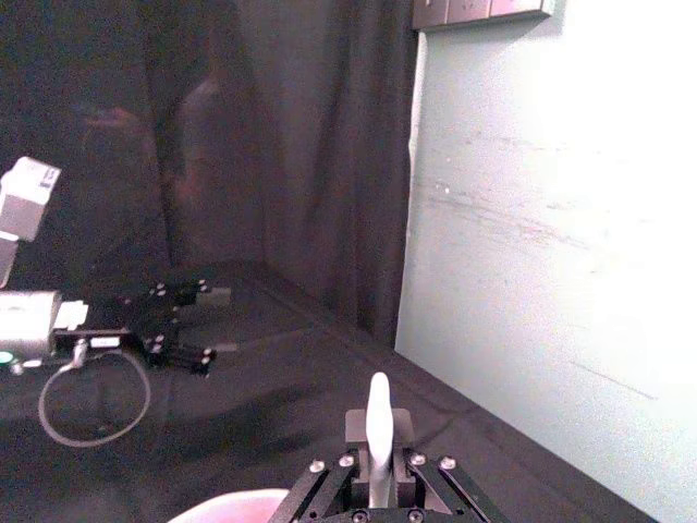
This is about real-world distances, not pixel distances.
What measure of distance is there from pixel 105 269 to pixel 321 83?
1.799 feet

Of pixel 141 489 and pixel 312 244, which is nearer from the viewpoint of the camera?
pixel 141 489

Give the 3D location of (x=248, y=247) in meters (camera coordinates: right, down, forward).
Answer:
(-0.214, -0.032, 0.930)

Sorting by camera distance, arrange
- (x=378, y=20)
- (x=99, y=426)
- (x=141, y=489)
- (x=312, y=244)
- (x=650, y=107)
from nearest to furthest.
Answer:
(x=141, y=489), (x=99, y=426), (x=650, y=107), (x=378, y=20), (x=312, y=244)

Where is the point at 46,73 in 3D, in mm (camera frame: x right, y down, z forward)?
(-465, -292, 656)

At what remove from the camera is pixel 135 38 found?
694mm

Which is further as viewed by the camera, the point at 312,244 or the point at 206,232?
the point at 312,244

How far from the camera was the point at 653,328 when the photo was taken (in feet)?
2.020

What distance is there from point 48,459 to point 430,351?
751 millimetres

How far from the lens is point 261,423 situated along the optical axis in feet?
1.466

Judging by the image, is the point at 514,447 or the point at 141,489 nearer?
the point at 141,489

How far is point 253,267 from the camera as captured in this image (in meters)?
0.905

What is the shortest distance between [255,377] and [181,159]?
1.579 ft

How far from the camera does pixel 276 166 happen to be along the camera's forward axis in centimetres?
87.9

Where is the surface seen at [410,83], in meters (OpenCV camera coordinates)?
(0.126, -0.364, 0.868)

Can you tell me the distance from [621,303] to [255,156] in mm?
693

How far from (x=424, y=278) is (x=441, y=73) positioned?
0.424 m

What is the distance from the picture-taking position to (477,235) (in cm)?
83.1

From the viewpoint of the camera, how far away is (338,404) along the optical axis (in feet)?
1.591

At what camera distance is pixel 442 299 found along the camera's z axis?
0.923 metres

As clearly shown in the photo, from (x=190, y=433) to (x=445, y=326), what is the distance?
2.051ft

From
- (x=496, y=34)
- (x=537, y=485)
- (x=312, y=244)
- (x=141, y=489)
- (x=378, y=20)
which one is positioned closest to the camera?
(x=141, y=489)

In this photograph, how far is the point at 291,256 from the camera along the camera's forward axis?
956mm
